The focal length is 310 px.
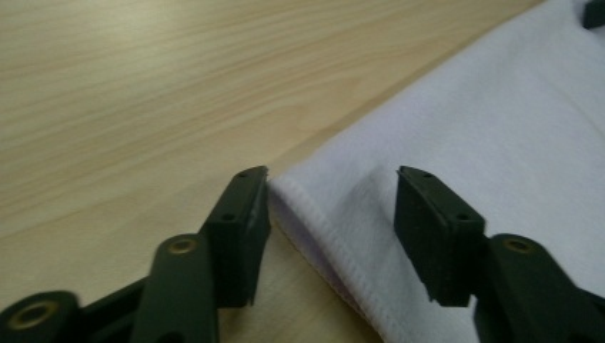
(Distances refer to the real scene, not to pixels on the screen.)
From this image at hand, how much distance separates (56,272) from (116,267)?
15 mm

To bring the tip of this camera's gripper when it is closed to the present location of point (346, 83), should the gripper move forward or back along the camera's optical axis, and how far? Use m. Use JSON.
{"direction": "forward", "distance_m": 0.046}

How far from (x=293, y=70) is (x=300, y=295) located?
0.344 ft

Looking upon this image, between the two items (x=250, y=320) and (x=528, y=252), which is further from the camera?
(x=250, y=320)

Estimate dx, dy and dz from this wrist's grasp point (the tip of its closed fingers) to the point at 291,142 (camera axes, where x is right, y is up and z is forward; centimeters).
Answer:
(-1.4, 2.0, 1.9)

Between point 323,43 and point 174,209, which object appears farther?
point 323,43

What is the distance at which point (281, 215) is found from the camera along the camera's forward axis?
0.318ft

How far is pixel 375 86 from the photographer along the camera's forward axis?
165mm

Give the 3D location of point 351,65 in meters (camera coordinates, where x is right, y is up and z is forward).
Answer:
(0.027, 0.058, 0.168)

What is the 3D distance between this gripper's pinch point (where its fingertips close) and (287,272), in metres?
0.03

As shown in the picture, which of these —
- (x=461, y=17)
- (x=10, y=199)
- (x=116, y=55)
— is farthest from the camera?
(x=461, y=17)

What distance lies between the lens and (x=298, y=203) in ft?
0.31

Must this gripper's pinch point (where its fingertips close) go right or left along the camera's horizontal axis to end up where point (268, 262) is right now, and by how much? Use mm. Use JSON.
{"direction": "left", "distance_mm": 21}

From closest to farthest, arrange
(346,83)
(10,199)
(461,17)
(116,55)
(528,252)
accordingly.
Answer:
(528,252) < (10,199) < (116,55) < (346,83) < (461,17)

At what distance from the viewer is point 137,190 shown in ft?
0.35

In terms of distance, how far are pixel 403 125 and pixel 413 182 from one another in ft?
0.20

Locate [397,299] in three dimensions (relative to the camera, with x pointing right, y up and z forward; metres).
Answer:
(0.029, -0.039, 0.093)

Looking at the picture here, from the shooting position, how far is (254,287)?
0.08 meters

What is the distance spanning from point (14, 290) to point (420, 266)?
11.1cm

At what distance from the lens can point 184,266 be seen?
2.39 inches

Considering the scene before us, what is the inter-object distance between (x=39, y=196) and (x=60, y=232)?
0.01 meters

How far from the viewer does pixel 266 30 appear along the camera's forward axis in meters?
0.16

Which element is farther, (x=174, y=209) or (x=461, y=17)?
(x=461, y=17)

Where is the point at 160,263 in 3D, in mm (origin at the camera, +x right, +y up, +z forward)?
(-28, -18, 61)

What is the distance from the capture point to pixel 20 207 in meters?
0.10

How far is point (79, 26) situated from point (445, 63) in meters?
0.19

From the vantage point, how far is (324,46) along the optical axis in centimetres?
17.0
